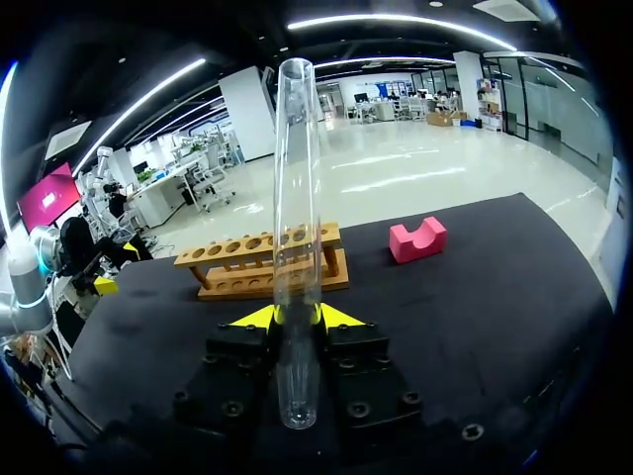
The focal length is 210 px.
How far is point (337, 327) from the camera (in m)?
0.081
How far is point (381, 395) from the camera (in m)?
0.048
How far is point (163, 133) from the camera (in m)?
5.140
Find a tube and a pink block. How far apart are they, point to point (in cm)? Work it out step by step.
Tube: at (298, 222), depth: about 9.7 cm
Pink block: at (425, 241), depth: about 26.4 cm
Offset in the image plane: about 17.8 cm
Depth offset = 26.4 - 9.7 = 16.7 cm
Straight-line distance = sqrt(offset in the image plane^2 + depth offset^2) = sqrt(17.8^2 + 16.7^2) = 24.4 cm
